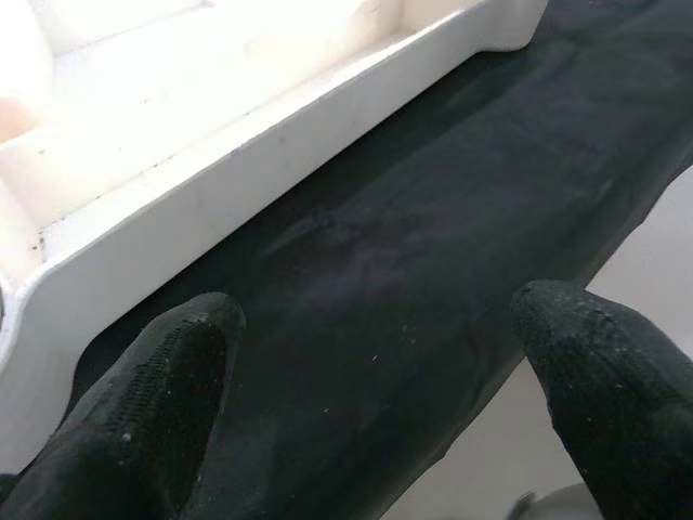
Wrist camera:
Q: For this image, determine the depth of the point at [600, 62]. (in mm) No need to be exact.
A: 315 millimeters
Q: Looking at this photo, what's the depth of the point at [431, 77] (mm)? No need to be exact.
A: 274 millimeters
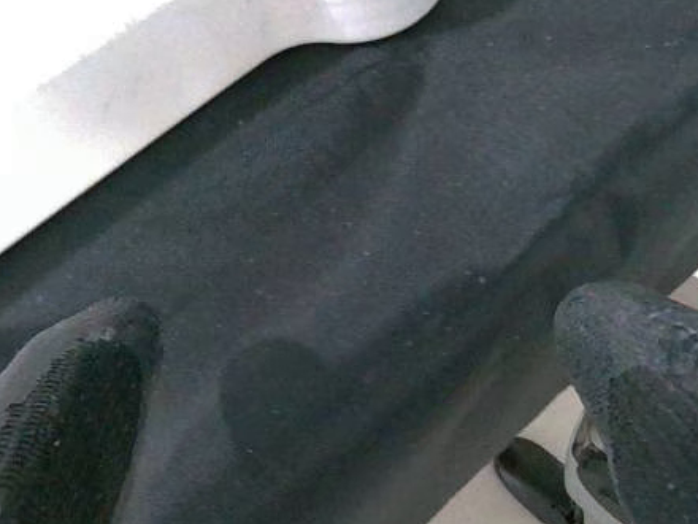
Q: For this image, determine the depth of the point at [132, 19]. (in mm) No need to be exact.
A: 159 millimeters
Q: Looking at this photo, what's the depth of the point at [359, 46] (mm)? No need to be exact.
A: 220 millimeters
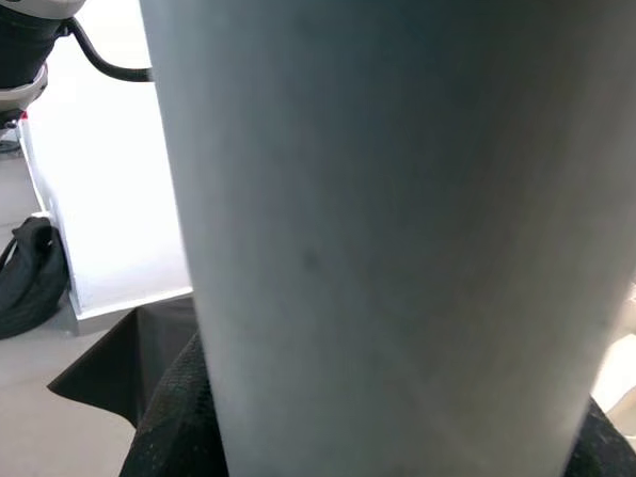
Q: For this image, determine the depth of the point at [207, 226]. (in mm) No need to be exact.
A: 53 millimeters
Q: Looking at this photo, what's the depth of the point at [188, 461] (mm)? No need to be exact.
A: 61 millimeters
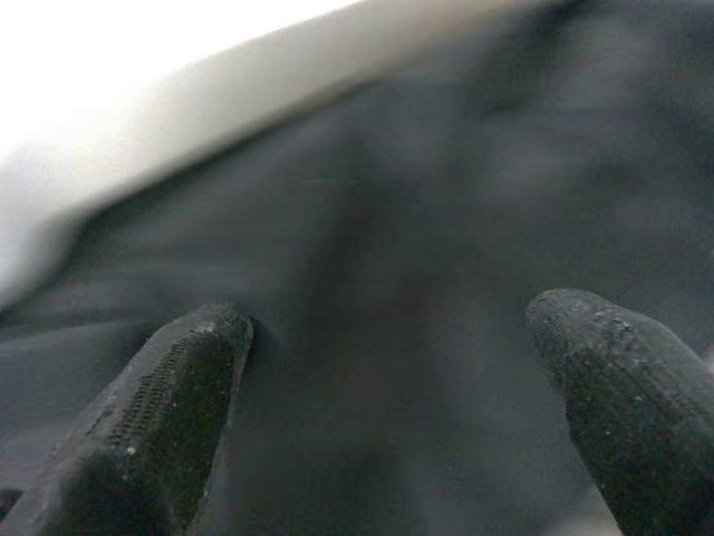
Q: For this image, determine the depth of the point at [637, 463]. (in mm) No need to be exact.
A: 65 millimeters
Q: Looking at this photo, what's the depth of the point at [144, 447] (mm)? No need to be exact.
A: 60 millimeters
